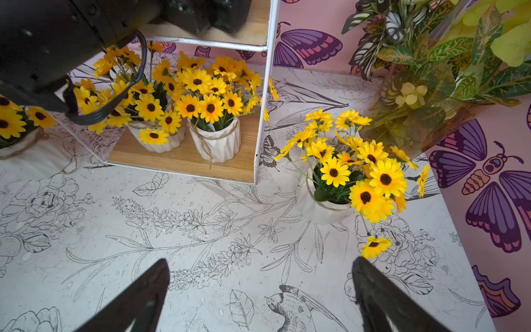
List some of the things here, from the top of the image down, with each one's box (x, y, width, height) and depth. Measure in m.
potted yellow flower: [74, 42, 112, 111]; 0.264 m
potted yellow flower: [175, 57, 87, 105]; 0.252 m
potted yellow flower: [275, 110, 142, 113]; 0.239 m

